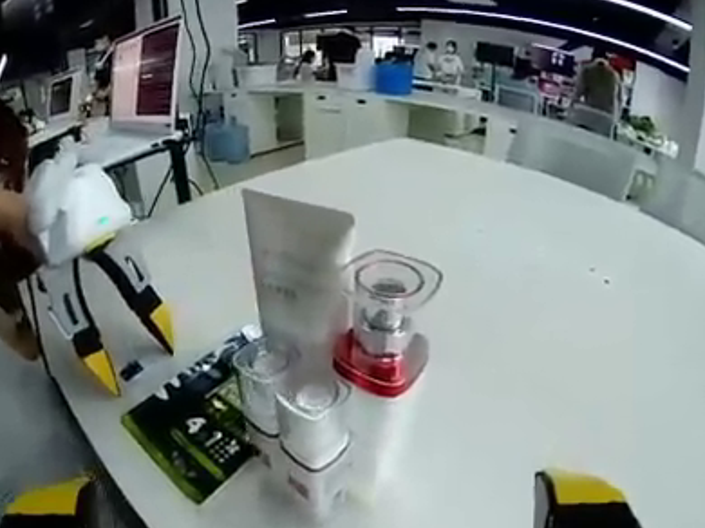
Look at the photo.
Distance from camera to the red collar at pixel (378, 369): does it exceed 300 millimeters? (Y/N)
N
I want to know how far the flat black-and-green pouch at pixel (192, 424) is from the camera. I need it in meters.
Roughly 0.258 meters from the viewpoint.
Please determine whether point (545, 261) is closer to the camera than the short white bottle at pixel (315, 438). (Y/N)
N
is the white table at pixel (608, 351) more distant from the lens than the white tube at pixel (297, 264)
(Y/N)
Y
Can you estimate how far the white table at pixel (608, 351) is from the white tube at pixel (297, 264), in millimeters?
Looks like 378 millimeters.
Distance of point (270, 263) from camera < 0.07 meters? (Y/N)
N
